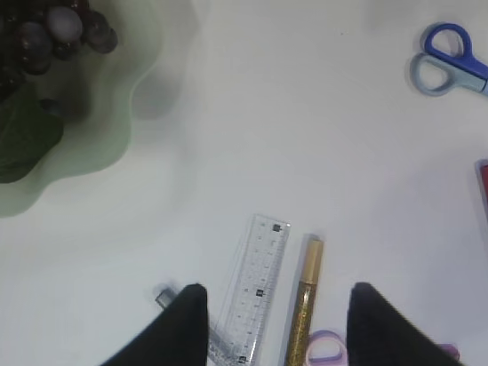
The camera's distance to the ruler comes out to 332 mm.
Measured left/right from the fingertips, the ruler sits 26 mm left.
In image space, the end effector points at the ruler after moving down.
